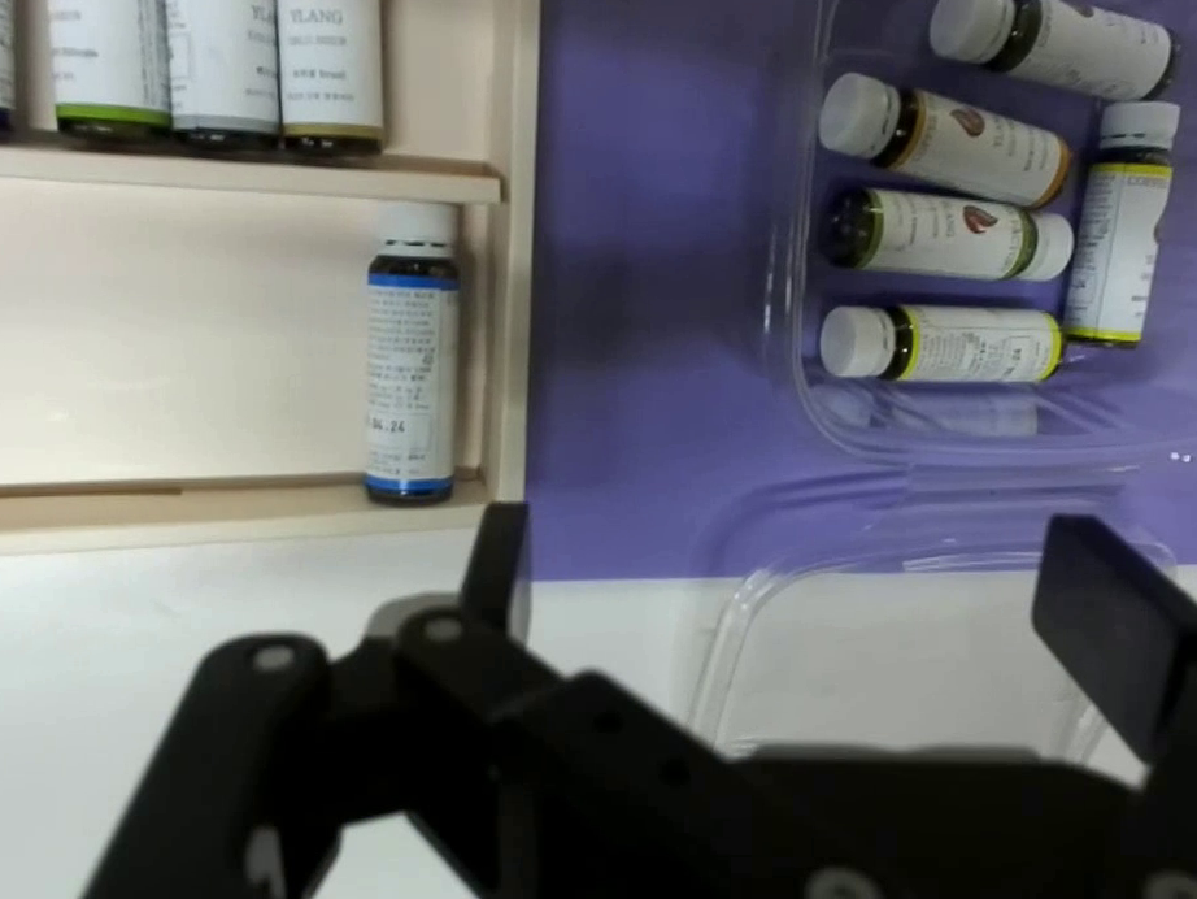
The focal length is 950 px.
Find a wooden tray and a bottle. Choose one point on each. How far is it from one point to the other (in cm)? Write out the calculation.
Wooden tray: pixel (72, 316), depth ≈ 23.9 cm
Bottle: pixel (926, 137), depth ≈ 27.5 cm
Gap across the image ≈ 23.3 cm
Depth gap = 27.5 - 23.9 = 3.6 cm
Straight-line distance = sqrt(gap across the image^2 + depth gap^2) = sqrt(23.3^2 + 3.6^2) = 23.6 cm
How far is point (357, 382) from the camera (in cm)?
26.3
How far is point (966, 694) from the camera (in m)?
0.361
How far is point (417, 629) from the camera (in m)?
0.115
